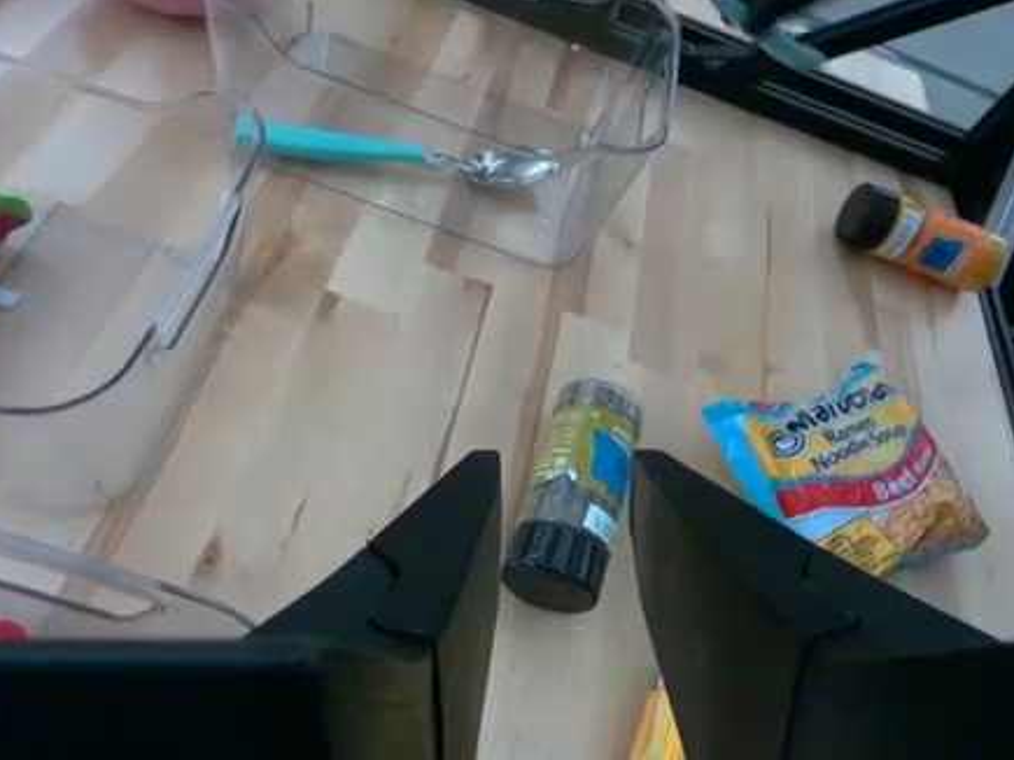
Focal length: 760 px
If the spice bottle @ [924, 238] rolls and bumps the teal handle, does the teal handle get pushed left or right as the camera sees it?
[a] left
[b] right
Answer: [a] left
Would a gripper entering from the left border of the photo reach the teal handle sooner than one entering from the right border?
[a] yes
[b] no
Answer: [a] yes
